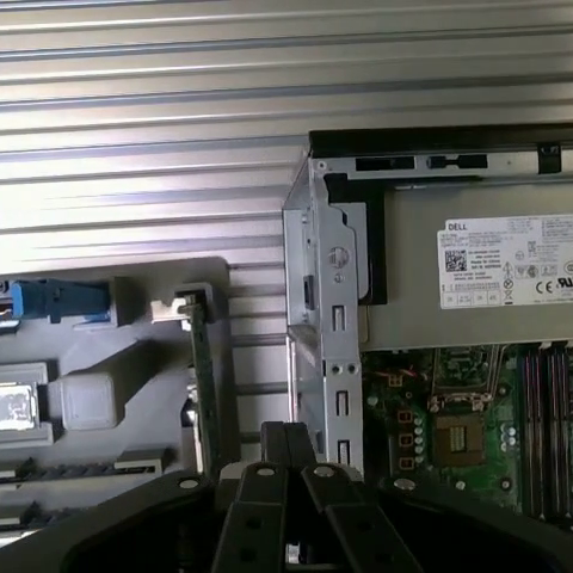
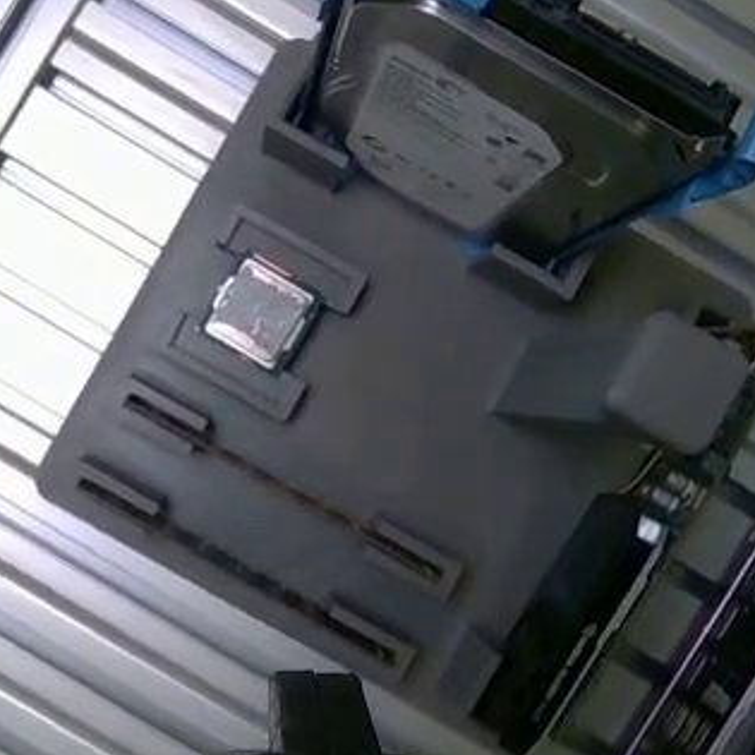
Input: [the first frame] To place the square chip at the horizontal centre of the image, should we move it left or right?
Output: left
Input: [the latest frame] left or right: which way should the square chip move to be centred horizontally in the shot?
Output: right
